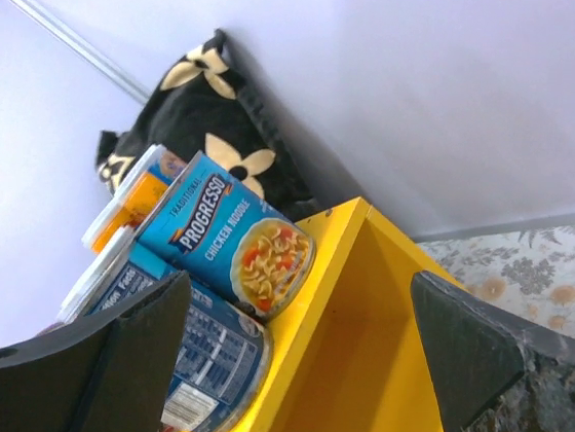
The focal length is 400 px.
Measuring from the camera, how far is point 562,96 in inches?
17.62

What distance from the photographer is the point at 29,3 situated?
2.771 ft

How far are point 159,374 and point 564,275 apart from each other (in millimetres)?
566

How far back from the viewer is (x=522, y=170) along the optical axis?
0.564 m

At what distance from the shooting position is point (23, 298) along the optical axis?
0.781 m

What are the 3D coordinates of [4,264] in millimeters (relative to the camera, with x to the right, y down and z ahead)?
(-537, 93, 775)

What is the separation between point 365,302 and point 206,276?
0.212 meters

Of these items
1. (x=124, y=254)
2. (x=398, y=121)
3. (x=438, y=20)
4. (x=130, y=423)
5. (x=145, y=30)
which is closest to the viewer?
(x=130, y=423)

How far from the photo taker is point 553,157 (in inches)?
20.44

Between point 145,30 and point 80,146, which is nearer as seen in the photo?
point 145,30

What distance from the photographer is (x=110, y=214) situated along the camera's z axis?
373 millimetres

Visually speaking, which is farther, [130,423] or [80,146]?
[80,146]

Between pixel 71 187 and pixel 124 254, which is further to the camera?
pixel 71 187

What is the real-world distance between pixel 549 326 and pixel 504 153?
23.9 cm

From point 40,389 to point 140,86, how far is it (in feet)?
3.090

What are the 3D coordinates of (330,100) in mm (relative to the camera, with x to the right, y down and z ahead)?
(70, -187, 655)

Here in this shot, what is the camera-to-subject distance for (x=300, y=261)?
290mm

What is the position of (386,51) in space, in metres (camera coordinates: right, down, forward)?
(0.130, -0.215, 0.526)

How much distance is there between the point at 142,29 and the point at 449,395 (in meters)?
0.822

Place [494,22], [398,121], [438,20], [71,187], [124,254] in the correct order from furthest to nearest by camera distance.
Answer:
[71,187], [398,121], [438,20], [494,22], [124,254]

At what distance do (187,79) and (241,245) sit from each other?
0.476 metres

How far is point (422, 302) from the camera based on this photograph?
0.440 feet

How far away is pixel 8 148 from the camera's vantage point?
31.54 inches
